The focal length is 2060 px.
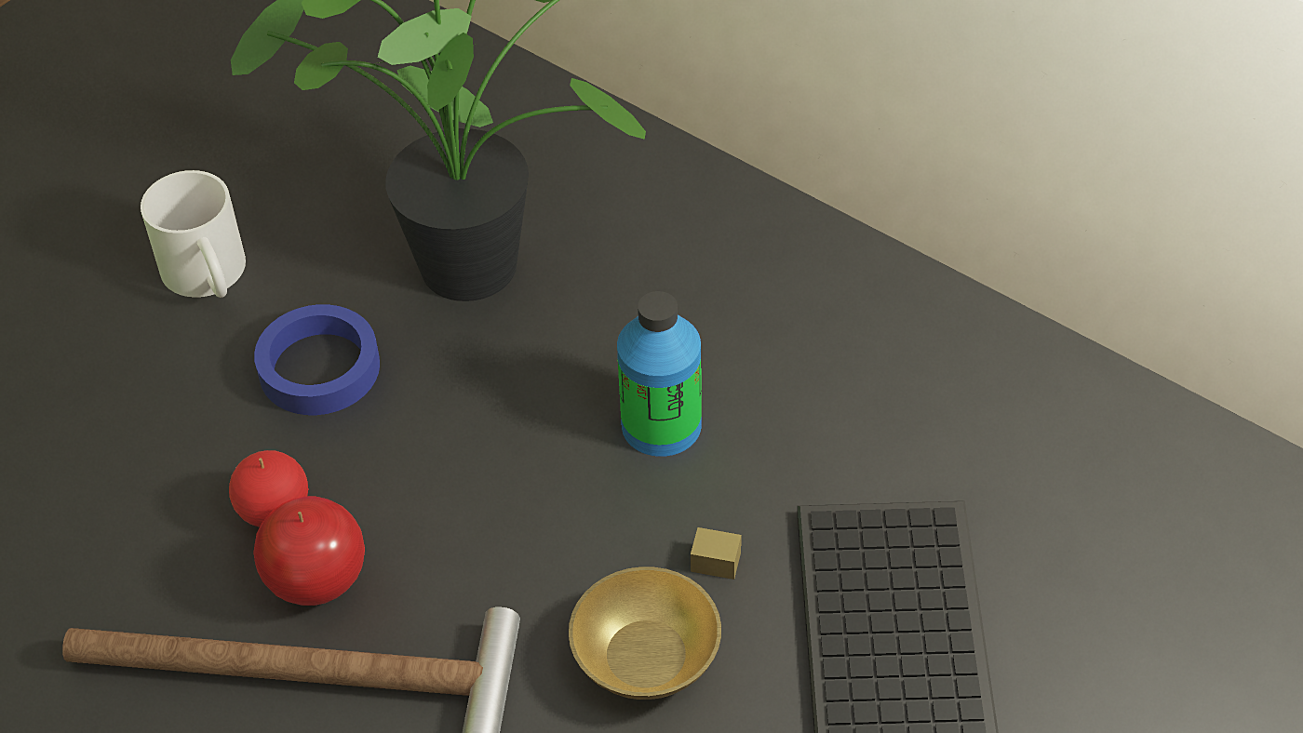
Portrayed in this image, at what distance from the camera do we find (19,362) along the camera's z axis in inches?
68.09

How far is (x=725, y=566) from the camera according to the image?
1.56 m

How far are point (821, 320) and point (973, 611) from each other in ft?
1.05

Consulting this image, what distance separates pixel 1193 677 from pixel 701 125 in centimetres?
88.1

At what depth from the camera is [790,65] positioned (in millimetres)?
2006

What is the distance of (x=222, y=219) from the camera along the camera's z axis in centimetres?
173.0

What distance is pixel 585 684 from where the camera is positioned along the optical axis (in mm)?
1513

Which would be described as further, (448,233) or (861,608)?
(448,233)

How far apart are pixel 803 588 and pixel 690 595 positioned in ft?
0.29

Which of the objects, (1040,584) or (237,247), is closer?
(1040,584)

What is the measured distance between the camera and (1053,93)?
1806 millimetres

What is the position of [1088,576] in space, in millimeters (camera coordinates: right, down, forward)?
(332, 159, 1564)

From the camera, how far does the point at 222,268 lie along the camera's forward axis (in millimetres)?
1760

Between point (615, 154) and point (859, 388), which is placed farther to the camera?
point (615, 154)

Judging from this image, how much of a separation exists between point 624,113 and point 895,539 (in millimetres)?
397

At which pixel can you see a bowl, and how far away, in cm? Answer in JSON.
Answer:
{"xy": [645, 633], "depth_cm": 153.6}

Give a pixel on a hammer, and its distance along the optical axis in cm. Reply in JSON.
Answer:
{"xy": [323, 663], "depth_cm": 150.1}

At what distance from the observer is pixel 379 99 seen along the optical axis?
6.334 ft

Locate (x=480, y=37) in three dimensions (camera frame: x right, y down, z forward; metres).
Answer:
(-0.165, -0.317, 1.984)
